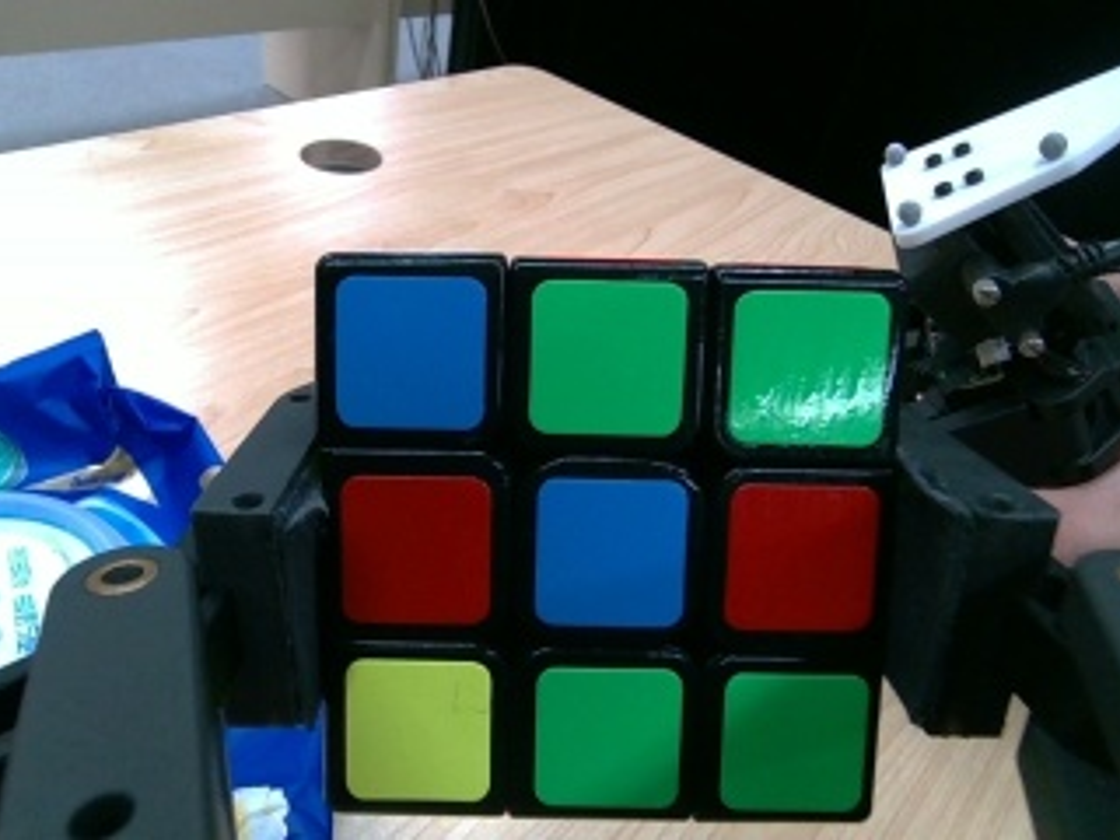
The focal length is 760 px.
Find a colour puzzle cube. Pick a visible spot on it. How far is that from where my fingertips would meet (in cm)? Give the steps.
Where the fingertips would meet: at (570, 433), depth ≈ 11.2 cm
Colour puzzle cube: at (610, 421), depth ≈ 8.3 cm
Ahead = object depth - fingertip depth = 8.3 - 11.2 = -2.9 cm
Right of the fingertips ≈ 0.2 cm
Down from the fingertips ≈ -0.2 cm
Distance = sqrt(ahead^2 + right^2 + down^2) = sqrt((-2.9)^2 + 0.2^2 + (-0.2)^2) = 2.9 cm
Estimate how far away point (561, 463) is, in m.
0.083
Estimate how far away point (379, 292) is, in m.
0.083
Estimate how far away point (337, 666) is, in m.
0.085
